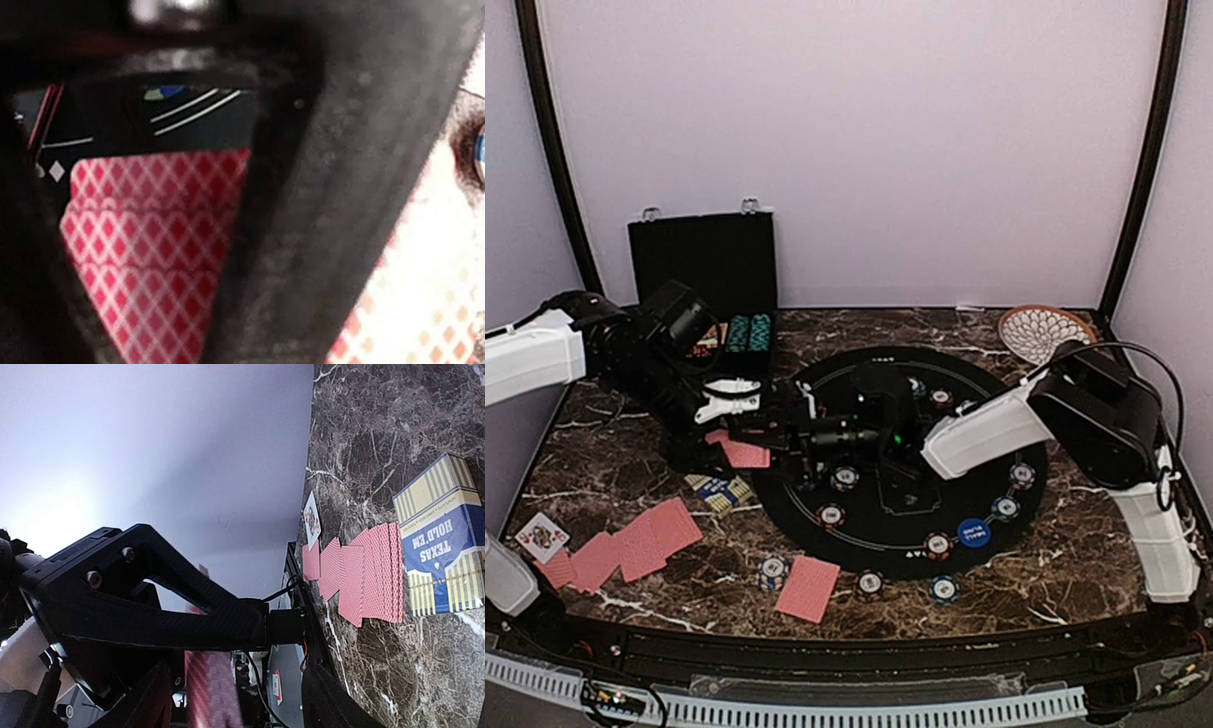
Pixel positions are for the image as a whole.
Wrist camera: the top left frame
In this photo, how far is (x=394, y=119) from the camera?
37 millimetres

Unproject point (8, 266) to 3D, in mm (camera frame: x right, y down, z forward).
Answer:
(-22, 8, 47)

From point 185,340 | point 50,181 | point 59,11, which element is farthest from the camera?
point 50,181

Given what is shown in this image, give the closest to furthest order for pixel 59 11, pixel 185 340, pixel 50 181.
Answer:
1. pixel 59 11
2. pixel 185 340
3. pixel 50 181

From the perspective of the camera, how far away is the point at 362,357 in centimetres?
6.7

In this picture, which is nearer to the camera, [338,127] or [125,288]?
[338,127]

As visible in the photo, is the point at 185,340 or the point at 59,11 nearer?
the point at 59,11

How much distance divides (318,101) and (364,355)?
0.043 meters

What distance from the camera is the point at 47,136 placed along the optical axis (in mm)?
234

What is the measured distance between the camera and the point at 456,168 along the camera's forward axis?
22.0 centimetres

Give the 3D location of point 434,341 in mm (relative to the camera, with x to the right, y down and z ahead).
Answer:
(26, 23, 69)

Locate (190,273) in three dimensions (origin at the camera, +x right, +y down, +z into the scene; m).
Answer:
(-0.007, 0.013, 0.073)

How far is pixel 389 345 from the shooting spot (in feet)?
0.223

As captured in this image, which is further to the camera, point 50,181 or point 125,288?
point 50,181

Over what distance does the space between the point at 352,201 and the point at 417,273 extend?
0.035m

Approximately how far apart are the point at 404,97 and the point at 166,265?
0.047 m

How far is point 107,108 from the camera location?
0.365ft

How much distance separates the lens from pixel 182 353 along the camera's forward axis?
2.81 inches

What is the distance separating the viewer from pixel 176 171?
76 mm

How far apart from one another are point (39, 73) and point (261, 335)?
31 mm

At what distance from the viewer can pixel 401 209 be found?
1.60 inches

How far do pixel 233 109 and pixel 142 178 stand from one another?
15.0 centimetres
